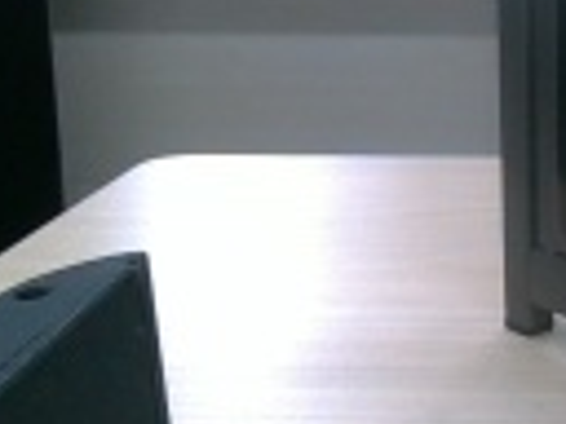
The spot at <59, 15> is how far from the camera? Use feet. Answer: It's roughly 5.8 feet from the lens.
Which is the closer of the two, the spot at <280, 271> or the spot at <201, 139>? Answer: The spot at <280, 271>, I think.
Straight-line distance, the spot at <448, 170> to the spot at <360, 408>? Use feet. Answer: 1.0 feet or so.
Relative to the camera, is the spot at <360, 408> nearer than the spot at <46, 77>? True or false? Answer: True.
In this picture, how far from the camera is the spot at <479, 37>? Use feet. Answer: Estimated at 5.3 feet.
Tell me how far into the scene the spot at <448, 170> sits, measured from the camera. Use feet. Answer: I'd say 2.0 feet.
